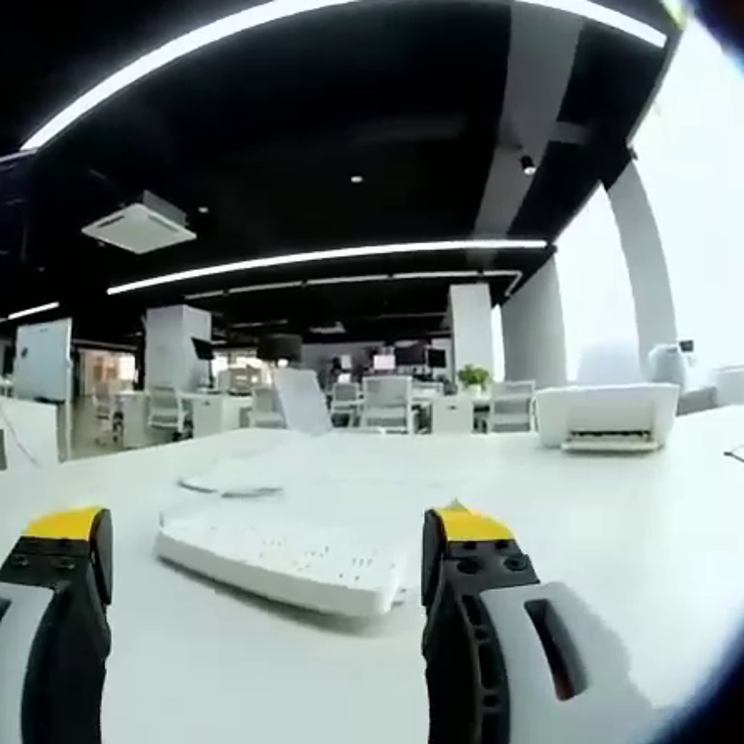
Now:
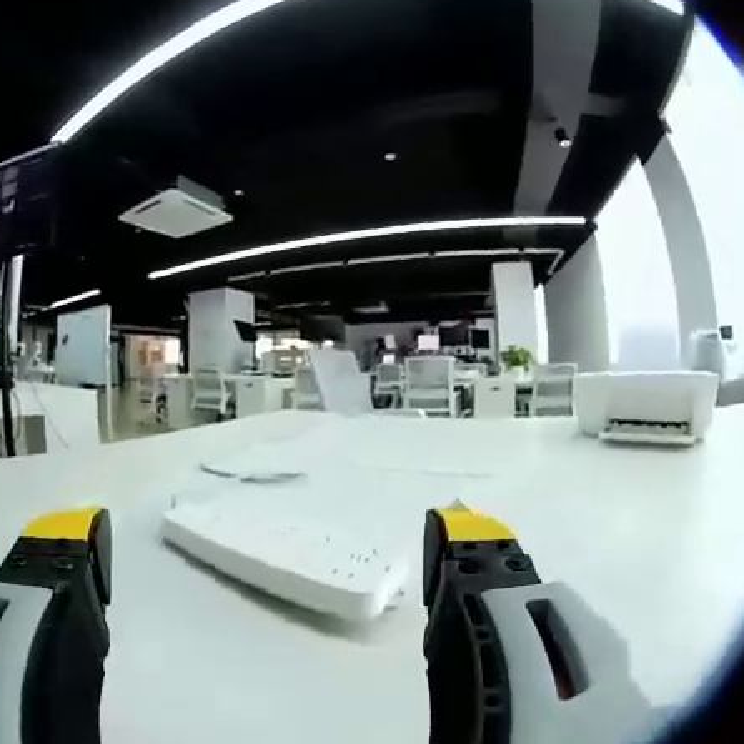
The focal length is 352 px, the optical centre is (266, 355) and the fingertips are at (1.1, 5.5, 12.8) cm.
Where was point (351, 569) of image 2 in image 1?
[356, 570]
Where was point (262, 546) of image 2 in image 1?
[260, 554]
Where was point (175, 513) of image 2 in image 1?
[167, 528]
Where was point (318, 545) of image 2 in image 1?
[320, 550]
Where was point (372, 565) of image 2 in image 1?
[375, 564]
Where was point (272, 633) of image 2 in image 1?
[270, 636]
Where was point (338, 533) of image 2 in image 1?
[334, 538]
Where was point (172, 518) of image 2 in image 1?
[167, 532]
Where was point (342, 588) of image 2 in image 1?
[349, 587]
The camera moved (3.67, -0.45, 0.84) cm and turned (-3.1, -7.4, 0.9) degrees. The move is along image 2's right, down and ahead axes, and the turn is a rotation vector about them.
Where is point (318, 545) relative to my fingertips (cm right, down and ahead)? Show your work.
In image 1: (320, 550)
Lens distortion: noticeable, but triangulation still works here
Corrected for the turn = (320, 550) rotated by (3.1, 7.4, -0.9) degrees = (368, 530)
Disparity in x = 368 - 318 = 50 px
Pixels from centre = 368 - 266 = 102 px
Depth = (focal length * move right - pixels from centre * move ahead) / disparity = (352 * 3.67 - 102 * 0.84) / 50 = (1291.84 - 85.68) / 50 = 1206.16 / 50 = 24.1 cm
Right of the camera: about 4.0 cm
Down from the camera: about 14.7 cm
From the fingertips = (right, down, depth) - fingertips = (4.0, 14.7, 24.1) - (1.1, 5.5, 12.8) = (2.9, 9.2, 11.3) cm
Is that point where the fingertips would close? no
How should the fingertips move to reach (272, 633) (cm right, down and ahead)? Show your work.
In image 1: (270, 636)
Lens distortion: too large to triangulate
Estimated depth: about 17.7 cm
Right of the camera: about 0.4 cm
Down from the camera: about 18.3 cm
From the fingertips = (right, down, depth) - fingertips = (0.4, 18.3, 17.7) - (1.1, 5.5, 12.8) = (-0.7, 12.8, 4.9) cm
Is that point where the fingertips would close? no
